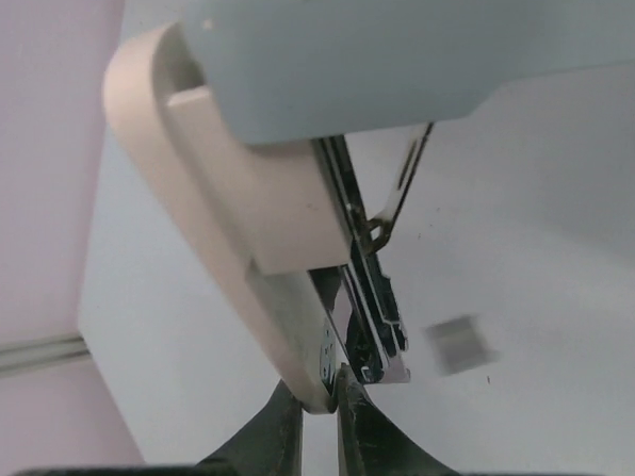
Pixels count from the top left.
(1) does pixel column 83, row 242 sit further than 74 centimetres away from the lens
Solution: no
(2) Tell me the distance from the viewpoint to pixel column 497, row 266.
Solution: 17.0 centimetres
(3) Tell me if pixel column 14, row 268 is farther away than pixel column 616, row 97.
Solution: yes
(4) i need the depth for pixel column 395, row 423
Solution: 3.1 centimetres
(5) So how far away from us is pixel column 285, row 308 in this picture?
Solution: 7.7 centimetres
